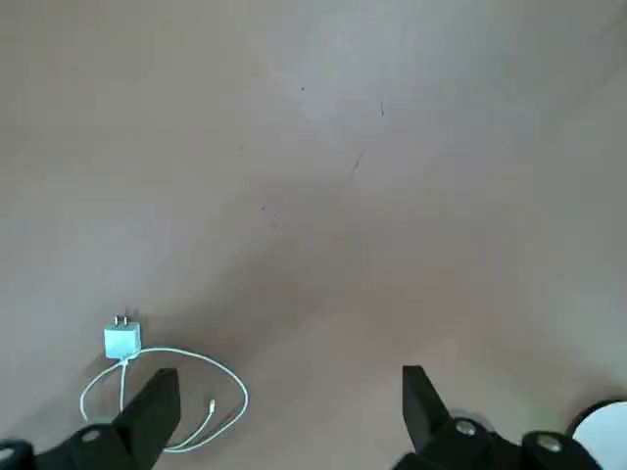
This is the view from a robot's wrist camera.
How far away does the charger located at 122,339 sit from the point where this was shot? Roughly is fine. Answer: Approx. 51 centimetres.
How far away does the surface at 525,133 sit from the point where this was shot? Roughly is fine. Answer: Approx. 47 centimetres.
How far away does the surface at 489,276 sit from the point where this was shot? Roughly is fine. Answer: Approx. 52 centimetres.
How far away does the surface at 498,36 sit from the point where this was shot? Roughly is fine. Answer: Approx. 44 centimetres.
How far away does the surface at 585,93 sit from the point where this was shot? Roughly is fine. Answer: Approx. 46 centimetres.
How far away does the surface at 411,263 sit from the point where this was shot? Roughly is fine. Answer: Approx. 51 centimetres.
